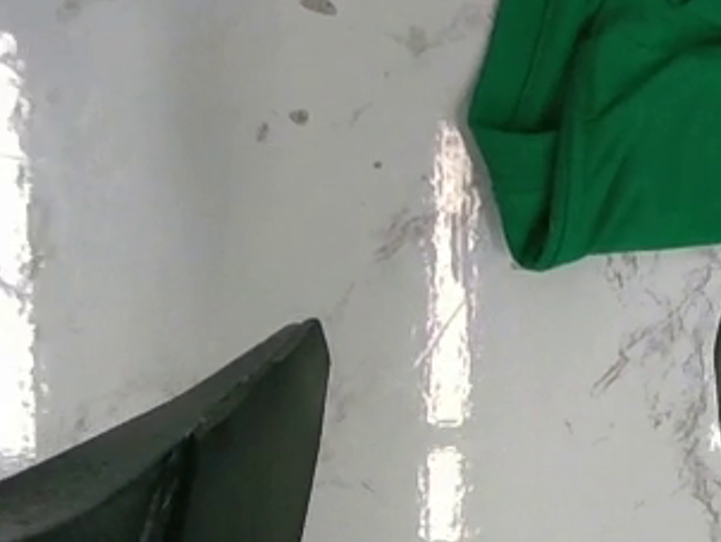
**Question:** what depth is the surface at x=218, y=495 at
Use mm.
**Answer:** approximately 104 mm

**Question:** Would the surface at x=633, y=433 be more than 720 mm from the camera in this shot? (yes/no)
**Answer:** no

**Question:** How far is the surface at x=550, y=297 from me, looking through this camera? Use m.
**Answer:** approximately 0.309 m

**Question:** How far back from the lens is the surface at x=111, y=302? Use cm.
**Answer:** approximately 28.2 cm

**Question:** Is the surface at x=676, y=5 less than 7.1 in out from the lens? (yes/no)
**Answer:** no

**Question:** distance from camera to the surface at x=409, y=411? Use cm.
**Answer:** approximately 30.8 cm

